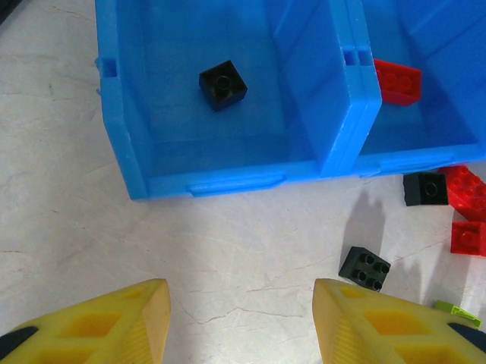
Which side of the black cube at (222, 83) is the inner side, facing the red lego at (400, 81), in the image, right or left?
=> right
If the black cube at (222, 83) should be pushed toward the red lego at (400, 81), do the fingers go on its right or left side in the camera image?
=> left
